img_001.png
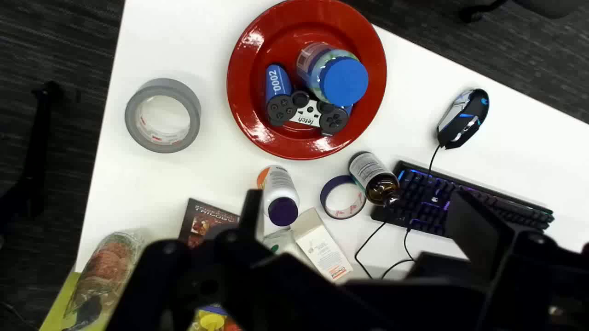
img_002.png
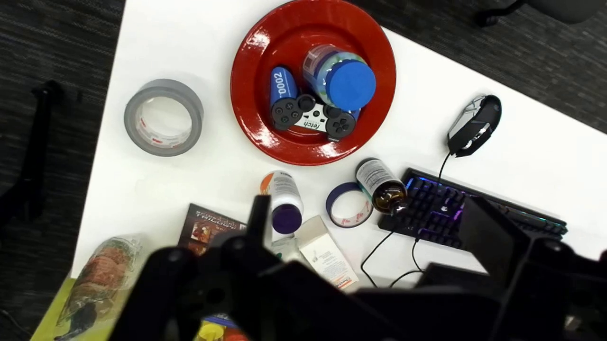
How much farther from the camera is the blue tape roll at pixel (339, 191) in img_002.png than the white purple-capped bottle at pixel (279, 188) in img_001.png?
11 centimeters
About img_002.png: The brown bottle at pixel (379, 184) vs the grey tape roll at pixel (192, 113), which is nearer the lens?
The grey tape roll
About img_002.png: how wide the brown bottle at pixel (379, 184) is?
Roughly 5 centimeters
